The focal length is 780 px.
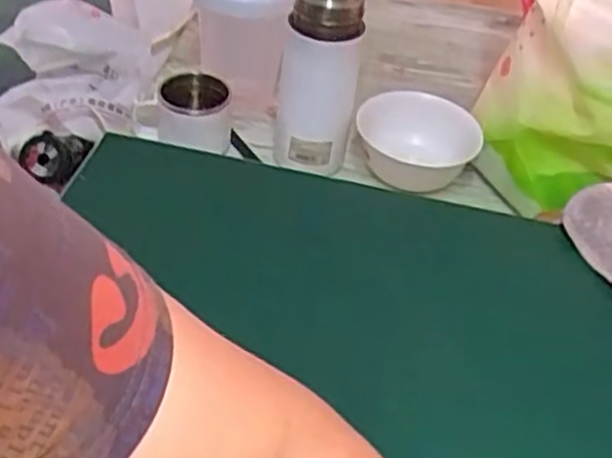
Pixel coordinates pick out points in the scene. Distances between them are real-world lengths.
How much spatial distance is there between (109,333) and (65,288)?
0.024 metres

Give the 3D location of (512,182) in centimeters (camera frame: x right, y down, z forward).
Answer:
(19.4, -4.3, 73.2)

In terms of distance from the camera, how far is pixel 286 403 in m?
0.345

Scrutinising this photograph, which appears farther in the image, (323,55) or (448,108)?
(448,108)

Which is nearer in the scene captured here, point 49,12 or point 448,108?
point 448,108

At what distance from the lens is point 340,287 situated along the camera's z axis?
609mm

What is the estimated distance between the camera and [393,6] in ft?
3.574

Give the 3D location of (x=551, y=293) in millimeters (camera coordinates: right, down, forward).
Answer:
(169, 44, 541)

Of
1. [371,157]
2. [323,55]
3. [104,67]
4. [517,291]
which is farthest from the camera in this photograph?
[104,67]

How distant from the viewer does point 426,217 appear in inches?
23.27

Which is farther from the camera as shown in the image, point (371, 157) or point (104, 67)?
point (104, 67)

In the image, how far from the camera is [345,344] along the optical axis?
24.16 inches

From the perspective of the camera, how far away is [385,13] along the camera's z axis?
3.443ft

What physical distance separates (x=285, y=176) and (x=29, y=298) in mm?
386

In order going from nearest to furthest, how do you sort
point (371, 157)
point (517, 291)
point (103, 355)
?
point (103, 355)
point (517, 291)
point (371, 157)

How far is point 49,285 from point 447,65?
2.615ft

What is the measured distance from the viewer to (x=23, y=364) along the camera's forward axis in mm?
240

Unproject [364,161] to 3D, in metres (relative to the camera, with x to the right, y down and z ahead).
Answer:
(0.057, -0.065, 0.752)

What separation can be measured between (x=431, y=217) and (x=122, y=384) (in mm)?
364

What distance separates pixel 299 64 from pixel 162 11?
762 millimetres

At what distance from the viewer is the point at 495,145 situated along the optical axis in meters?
0.725

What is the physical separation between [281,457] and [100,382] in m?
0.092

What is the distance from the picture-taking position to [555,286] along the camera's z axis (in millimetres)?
545
